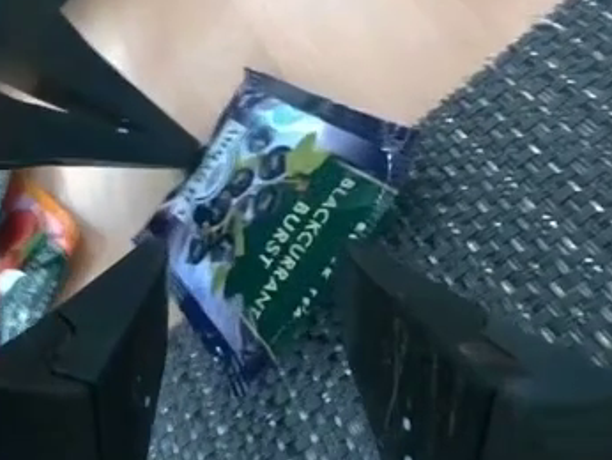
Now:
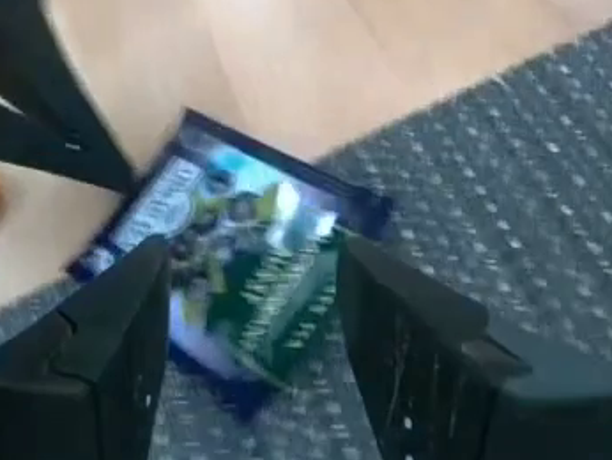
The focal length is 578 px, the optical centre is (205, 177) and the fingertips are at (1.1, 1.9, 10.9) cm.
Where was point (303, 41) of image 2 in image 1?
[350, 1]
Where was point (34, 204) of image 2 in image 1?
[112, 244]
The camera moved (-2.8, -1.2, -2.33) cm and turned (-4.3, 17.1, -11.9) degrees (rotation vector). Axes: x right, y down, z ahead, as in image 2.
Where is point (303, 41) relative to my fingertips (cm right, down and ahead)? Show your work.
Match in image 1: (350, 1)
Lens distortion: small
With the camera's turn undone = (350, 1) rotated by (4.3, -17.1, 11.9) degrees = (214, -24)
Parallax in x = 214 - 303 = -89 px
Pixels from centre = 214 - 205 = 9 px
Depth = (focal length * move right - pixels from centre * move ahead) / parallax = (578 * (-2.8) - 9 * (-2.33)) / (-89) = (-1618.4 - (-20.97)) / (-89) = -1597.43 / (-89) = 17.9 cm
Right of the camera = (x - centre x) * depth / focal length = (303 - 205) * 17.9 / 578 = 3.0 cm
Down from the camera = (y - centre y) * depth / focal length = (41 - 177) * 17.9 / 578 = -4.2 cm
From the fingertips = (right, down, depth) - fingertips = (3.0, -4.2, 17.9) - (1.1, 1.9, 10.9) = (1.9, -6.1, 7.0) cm
Is that point where the fingertips would close? no
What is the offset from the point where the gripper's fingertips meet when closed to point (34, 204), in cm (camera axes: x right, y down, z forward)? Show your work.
Match in image 1: (112, 244)
Lens distortion: small
With the camera's turn undone = (112, 244) rotated by (4.3, -17.1, 11.9) degrees = (-87, 163)
Parallax in x = -87 - 34 = -121 px
Pixels from centre = -87 - 205 = -292 px
Depth = (focal length * move right - pixels from centre * move ahead) / parallax = (578 * (-2.8) - (-292) * (-2.33)) / (-121) = (-1618.4 - 680.36) / (-121) = -2298.76 / (-121) = 19.0 cm
Right of the camera = (x - centre x) * depth / focal length = (34 - 205) * 19.0 / 578 = -5.6 cm
Down from the camera = (y - centre y) * depth / focal length = (204 - 177) * 19.0 / 578 = 0.9 cm
From the fingertips = (right, down, depth) - fingertips = (-5.6, 0.9, 19.0) - (1.1, 1.9, 10.9) = (-6.7, -1.0, 8.1) cm
Is that point where the fingertips would close? no
